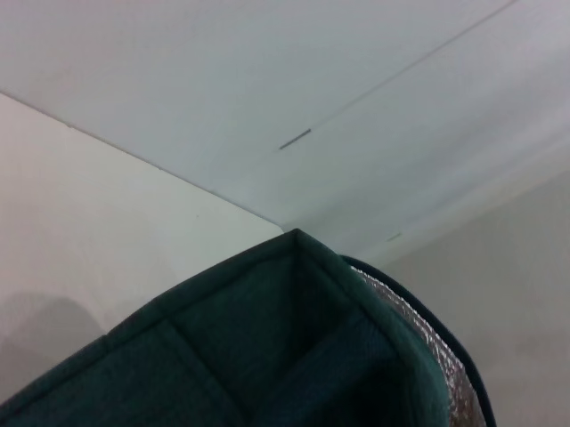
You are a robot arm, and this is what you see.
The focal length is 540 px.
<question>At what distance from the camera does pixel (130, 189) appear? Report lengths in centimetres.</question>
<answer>47.8 centimetres.</answer>
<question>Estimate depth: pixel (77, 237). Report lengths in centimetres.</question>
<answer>37.4 centimetres.</answer>
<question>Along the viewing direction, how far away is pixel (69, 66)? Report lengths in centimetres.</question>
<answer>37.9 centimetres.</answer>
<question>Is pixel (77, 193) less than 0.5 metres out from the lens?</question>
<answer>Yes.</answer>
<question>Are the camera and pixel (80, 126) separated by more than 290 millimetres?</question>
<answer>Yes.</answer>
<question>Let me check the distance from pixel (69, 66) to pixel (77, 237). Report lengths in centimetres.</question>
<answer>11.9 centimetres.</answer>
